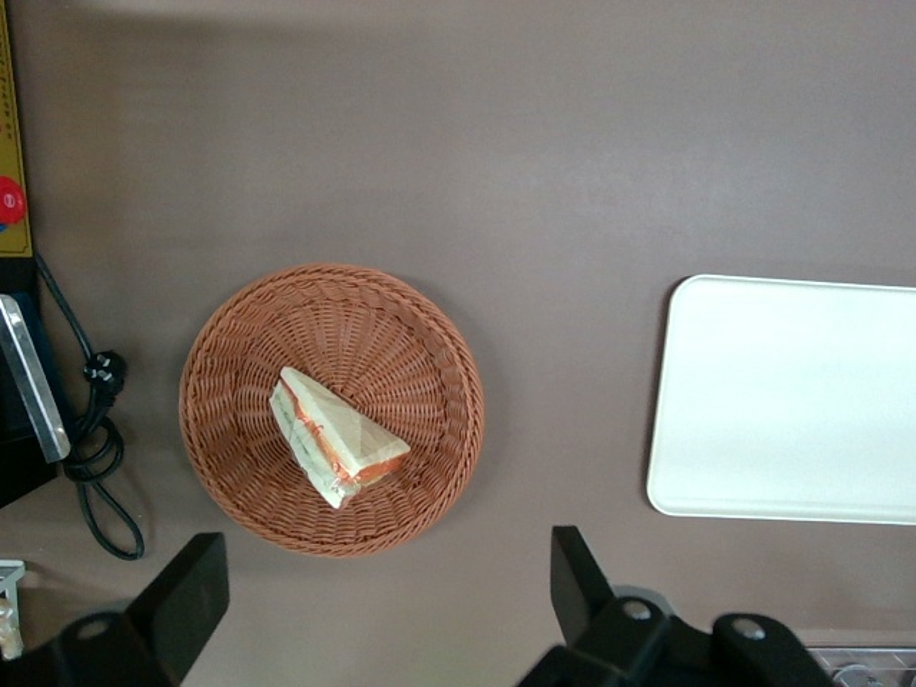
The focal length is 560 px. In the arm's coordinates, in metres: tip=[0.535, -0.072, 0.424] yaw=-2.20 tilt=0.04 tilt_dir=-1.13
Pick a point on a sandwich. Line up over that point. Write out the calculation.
Sandwich: pixel (338, 437)
Where the gripper would land: (440, 352)
Error right in the image ≈ -0.089 m
Error up in the image ≈ -0.063 m
Image right, in the arm's axes = (cos(yaw), sin(yaw)) = (cos(-2.20), sin(-2.20)) = (-0.589, -0.808)
Image up, in the arm's axes = (-sin(yaw), cos(yaw)) = (0.808, -0.589)
Move = error right × image right + error up × image up = -0.089 × (-0.589, -0.808) + (-0.063) × (0.808, -0.589) = (0.002, 0.109) m
Target = tip + move = (0.535, -0.072) + (0.002, 0.109) = (0.537, 0.037) m
Distance to move = √(0.002² + 0.109²) = 0.109 m
Already lined up (within 0.02 m)? 0.109 ≥ 0.02, so no
